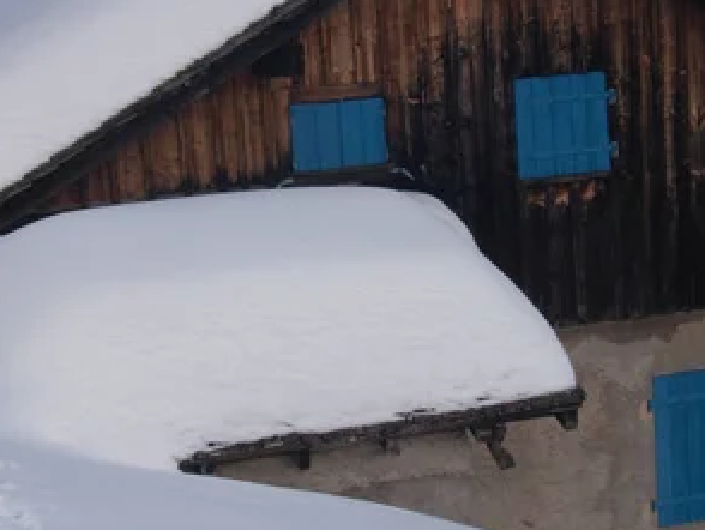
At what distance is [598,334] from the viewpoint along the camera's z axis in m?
12.1

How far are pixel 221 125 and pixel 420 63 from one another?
161 centimetres

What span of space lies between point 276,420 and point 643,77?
4.59 metres

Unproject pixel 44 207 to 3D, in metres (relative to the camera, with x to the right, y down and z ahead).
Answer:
(-2.21, -0.41, 11.00)

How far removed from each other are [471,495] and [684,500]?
7.79ft

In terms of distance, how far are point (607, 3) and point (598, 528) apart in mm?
4124

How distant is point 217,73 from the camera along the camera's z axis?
432 inches

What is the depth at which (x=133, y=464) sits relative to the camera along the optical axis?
9.01 m

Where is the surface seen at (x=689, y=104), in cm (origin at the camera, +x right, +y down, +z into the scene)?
(271, -129, 1219)

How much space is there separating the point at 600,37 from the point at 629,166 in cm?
106

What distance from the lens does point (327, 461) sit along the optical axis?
9994mm

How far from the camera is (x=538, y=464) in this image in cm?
1160

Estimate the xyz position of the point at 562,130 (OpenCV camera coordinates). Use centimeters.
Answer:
(165, -106, 1192)

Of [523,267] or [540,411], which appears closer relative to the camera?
[540,411]

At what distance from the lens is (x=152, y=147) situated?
11232 millimetres

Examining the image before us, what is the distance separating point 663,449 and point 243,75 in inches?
175

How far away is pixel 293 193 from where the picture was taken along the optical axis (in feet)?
37.2

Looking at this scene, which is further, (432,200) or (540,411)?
(432,200)

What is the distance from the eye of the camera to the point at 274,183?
11526 millimetres

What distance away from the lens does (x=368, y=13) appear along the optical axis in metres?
11.6
